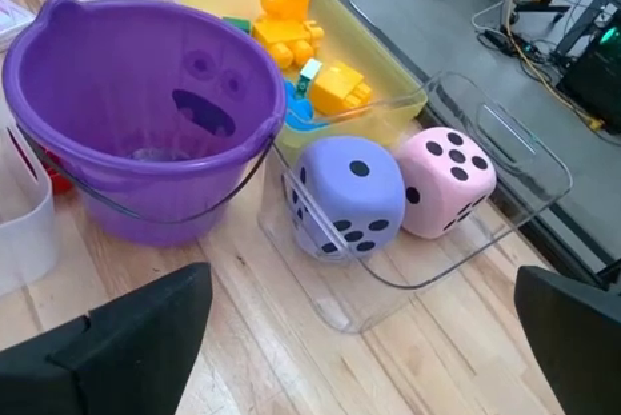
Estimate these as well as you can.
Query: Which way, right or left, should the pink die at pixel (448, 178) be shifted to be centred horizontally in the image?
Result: left
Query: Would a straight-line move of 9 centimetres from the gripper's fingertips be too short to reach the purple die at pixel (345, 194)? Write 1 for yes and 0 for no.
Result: 1
